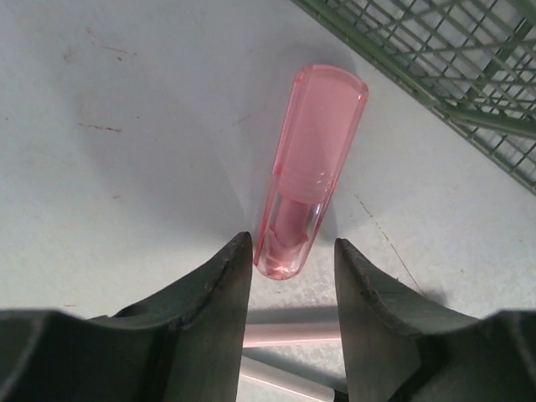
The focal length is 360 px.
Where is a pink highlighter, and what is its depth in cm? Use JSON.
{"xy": [328, 94], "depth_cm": 12.1}
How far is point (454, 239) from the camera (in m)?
0.155
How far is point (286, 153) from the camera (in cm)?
12.9
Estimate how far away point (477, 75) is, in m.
0.132
